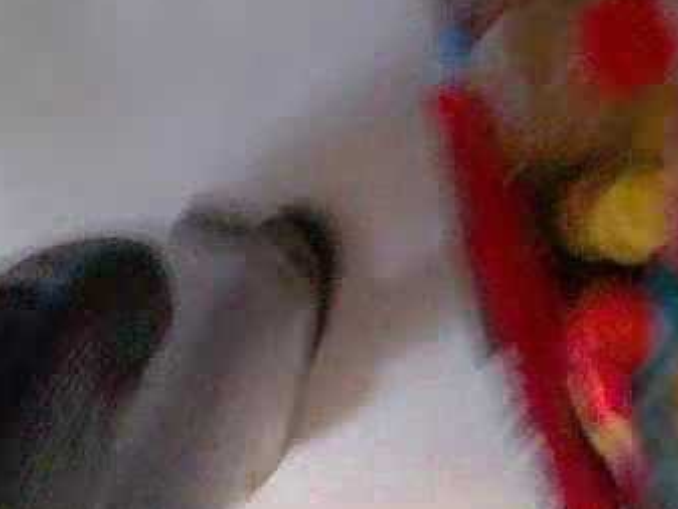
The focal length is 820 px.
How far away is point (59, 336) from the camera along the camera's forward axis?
0.246ft

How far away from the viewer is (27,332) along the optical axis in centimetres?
7.3

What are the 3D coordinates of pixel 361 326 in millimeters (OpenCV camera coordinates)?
(17, 55, 631)

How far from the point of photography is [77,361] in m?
0.078

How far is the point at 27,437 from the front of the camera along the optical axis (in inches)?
2.70

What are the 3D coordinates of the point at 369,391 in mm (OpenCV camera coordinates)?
(24, 105, 637)

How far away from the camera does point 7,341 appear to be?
0.237ft

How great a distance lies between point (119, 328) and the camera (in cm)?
9.3

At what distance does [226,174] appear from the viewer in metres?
0.645

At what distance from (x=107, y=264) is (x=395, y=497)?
0.596 meters

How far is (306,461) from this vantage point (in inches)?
25.81

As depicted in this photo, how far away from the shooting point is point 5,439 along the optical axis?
6.6 centimetres

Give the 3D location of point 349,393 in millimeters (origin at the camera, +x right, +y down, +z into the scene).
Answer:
(8, 107, 638)
